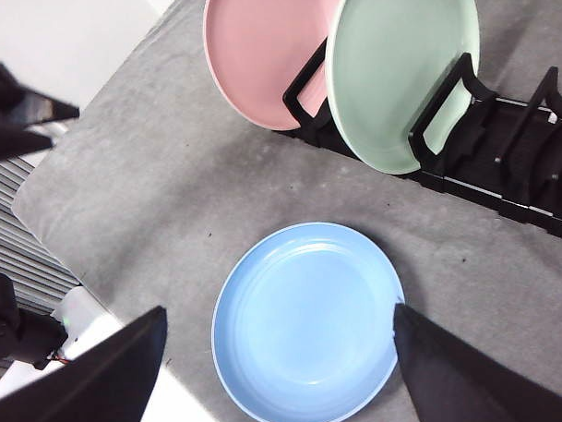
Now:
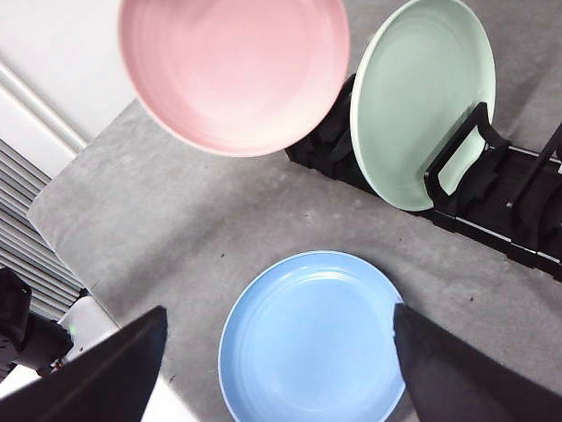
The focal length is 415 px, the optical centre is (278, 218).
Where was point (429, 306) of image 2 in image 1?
[421, 270]
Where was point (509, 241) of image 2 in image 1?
[500, 197]
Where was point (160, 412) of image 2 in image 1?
[159, 396]
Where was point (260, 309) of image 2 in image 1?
[251, 287]
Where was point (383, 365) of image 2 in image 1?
[377, 333]
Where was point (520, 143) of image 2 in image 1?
[507, 94]
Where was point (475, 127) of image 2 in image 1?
[460, 81]
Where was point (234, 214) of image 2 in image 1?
[219, 191]
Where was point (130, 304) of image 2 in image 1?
[121, 291]
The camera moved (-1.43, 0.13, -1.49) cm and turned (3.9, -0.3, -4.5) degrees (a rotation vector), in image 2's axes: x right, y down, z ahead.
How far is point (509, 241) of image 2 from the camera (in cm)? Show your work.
Same point in image 1: (500, 197)
Lens distortion: small
With the camera's turn undone = (500, 197) rotated by (-3.9, 0.3, 4.5) degrees = (503, 243)
Parallax in x = 503 − 509 = -6 px, too small to triangulate
Depth by eye ≈ 38.9 cm
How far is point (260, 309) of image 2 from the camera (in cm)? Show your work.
Same point in image 1: (251, 287)
Lens distortion: small
With the camera's turn undone = (251, 287) rotated by (-3.9, 0.3, 4.5) degrees = (246, 314)
Parallax in x = 246 − 260 = -14 px
Pixels from centre = 246 − 278 = -32 px
Depth = (focal length × move right − pixels from centre × move ahead) / parallax = (415 × (-1.43) − (-32) × (-1.49)) / (-14) = (-593.45 − 47.68) / (-14) = -641.13 / (-14) = 45.8 cm
